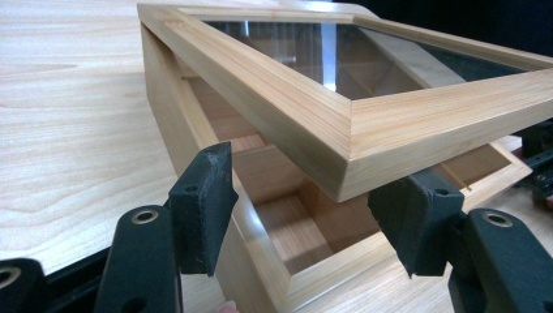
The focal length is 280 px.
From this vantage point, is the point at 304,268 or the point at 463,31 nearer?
the point at 304,268

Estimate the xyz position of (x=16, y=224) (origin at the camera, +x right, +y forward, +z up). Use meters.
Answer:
(-0.156, 0.169, -0.042)

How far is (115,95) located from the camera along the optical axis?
0.260 m

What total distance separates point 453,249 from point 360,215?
10.2 centimetres

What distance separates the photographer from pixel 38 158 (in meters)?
0.201

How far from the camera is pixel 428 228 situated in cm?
7.2

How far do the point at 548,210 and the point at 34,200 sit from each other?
0.466 m

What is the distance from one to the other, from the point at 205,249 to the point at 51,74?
28.2 cm

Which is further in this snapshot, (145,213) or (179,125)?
(179,125)

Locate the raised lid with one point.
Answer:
[352,84]

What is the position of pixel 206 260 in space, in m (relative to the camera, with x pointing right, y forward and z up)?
(-0.018, 0.076, -0.028)

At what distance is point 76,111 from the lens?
0.780 feet

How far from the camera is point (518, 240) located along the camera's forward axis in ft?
0.194

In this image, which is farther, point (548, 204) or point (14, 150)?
point (548, 204)

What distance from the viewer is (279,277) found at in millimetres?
111

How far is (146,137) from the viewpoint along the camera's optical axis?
23.7 cm

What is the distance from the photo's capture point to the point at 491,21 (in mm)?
1040

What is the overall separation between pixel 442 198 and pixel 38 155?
251 mm
